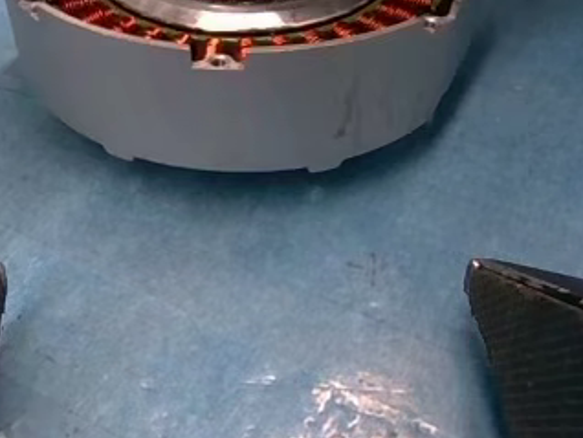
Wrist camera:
camera-to-spot at pixel (538, 420) distance (inches): 3.6
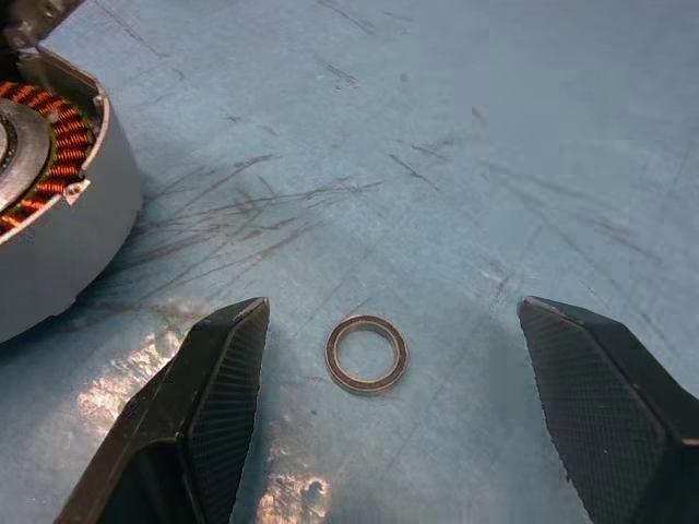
camera-to-spot at pixel (625, 56) distance (inches): 8.0
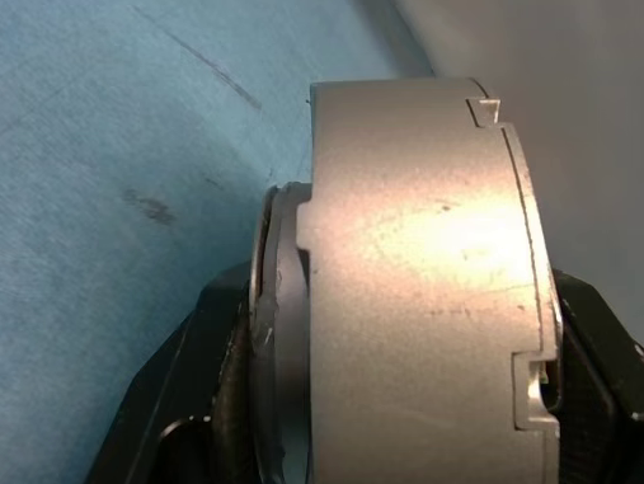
camera-to-spot at pixel (459, 295) distance (inches): 2.5
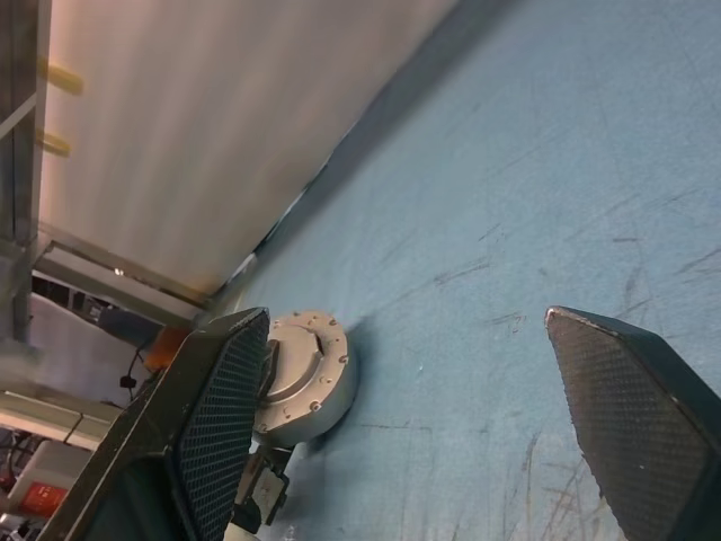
camera-to-spot at pixel (523, 148) distance (inches): 10.2
